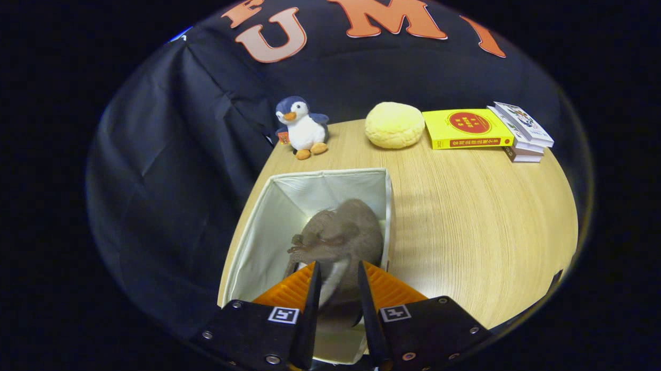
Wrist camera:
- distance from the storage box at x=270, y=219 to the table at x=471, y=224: 0.382 m
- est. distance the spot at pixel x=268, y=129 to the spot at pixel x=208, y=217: 0.582 m
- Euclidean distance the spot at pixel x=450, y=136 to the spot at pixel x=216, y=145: 0.932 m
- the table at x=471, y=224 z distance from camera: 0.258 m
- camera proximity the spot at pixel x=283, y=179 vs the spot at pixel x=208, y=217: the spot at pixel x=283, y=179
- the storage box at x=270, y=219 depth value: 0.264 m
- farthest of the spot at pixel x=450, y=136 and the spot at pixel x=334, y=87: the spot at pixel x=334, y=87
